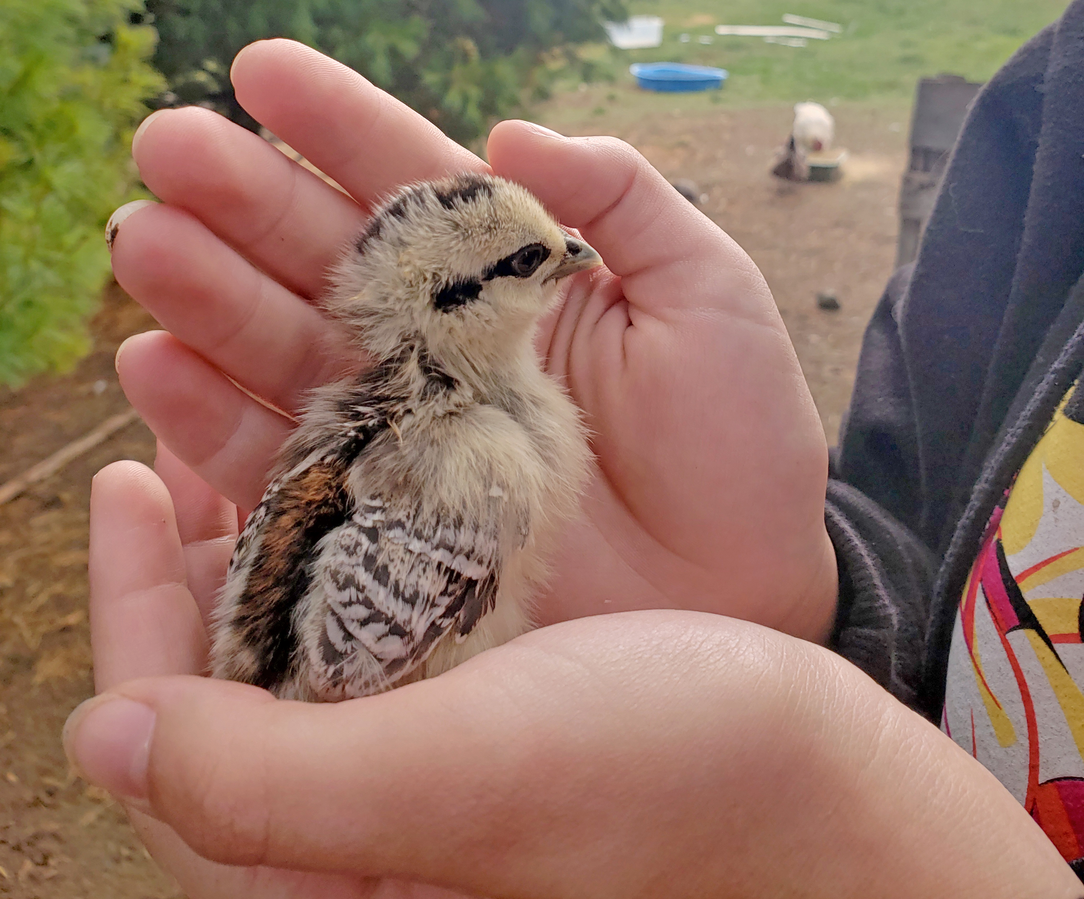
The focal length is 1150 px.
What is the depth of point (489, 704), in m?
0.167
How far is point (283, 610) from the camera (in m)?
0.191
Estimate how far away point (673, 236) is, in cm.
22.5
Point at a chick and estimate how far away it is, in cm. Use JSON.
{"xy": [415, 457], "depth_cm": 19.5}
